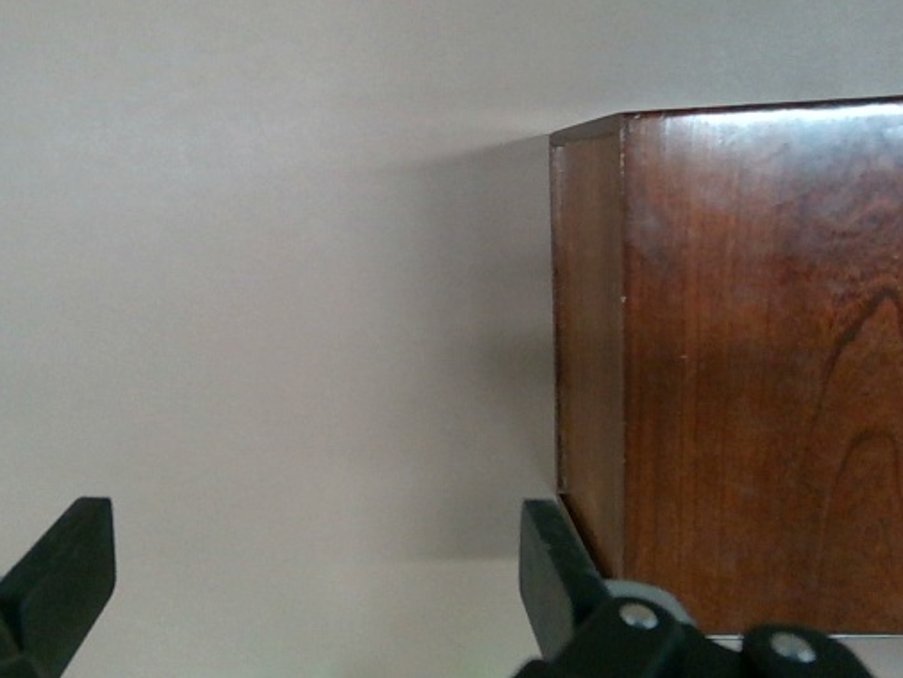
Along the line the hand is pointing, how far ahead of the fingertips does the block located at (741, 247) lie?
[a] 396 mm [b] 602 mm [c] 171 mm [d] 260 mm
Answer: d
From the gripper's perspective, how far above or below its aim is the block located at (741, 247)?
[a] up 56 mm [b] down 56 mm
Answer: a
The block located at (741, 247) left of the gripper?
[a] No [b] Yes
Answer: a
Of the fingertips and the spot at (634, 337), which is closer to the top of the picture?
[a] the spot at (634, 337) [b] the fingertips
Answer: a
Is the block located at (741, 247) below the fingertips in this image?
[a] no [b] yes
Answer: a
